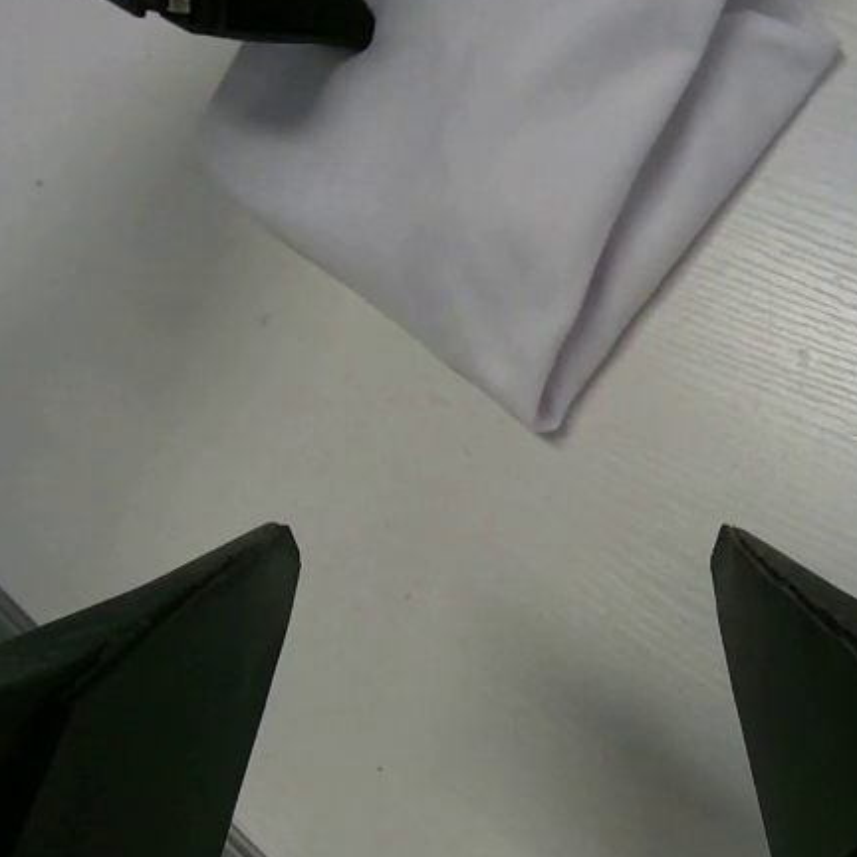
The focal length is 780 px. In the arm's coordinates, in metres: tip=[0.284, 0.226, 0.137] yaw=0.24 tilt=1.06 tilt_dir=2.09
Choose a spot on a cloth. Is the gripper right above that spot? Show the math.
Cloth: at (502, 171)
Spot straight below the gripper: (680, 548)
Error right in the picture ≈ -0.066 m
Error up in the picture ≈ 0.144 m
Picture right, in the arm's axes = (cos(yaw), sin(yaw)) = (cos(0.24), sin(0.24)) = (0.971, 0.238)
Picture up, in the arm's axes = (-sin(yaw), cos(yaw)) = (-0.238, 0.971)
Move = error right * picture right + error up * picture up = -0.066 * (0.971, 0.238) + 0.144 * (-0.238, 0.971) = (-0.098, 0.124) m
Target = tip + move = (0.284, 0.226) + (-0.098, 0.124) = (0.186, 0.350) m
Length of the move = sqrt((-0.098)^2 + 0.124^2) = 0.158 m
Lined up (within 0.02 m)? 0.158 >= 0.02, so no
